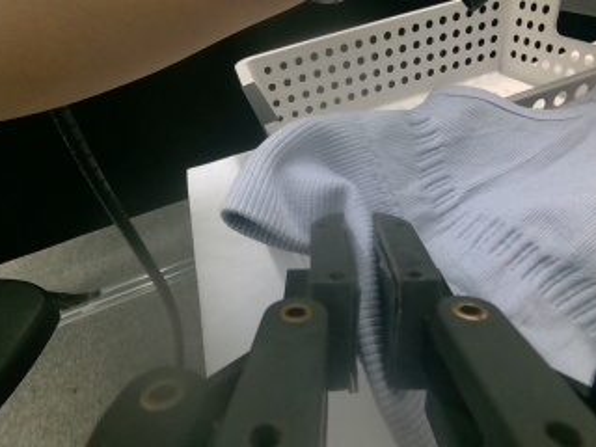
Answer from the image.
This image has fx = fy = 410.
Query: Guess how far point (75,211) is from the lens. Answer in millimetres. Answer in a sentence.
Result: The camera is 1436 millimeters from point (75,211).
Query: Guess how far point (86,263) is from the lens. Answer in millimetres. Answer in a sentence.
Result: The camera is 1569 millimeters from point (86,263).
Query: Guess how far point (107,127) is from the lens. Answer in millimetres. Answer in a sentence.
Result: The camera is 1266 millimeters from point (107,127).
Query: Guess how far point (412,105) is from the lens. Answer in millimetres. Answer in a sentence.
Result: The camera is 409 millimeters from point (412,105).
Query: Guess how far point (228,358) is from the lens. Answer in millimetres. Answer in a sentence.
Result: The camera is 230 millimeters from point (228,358).
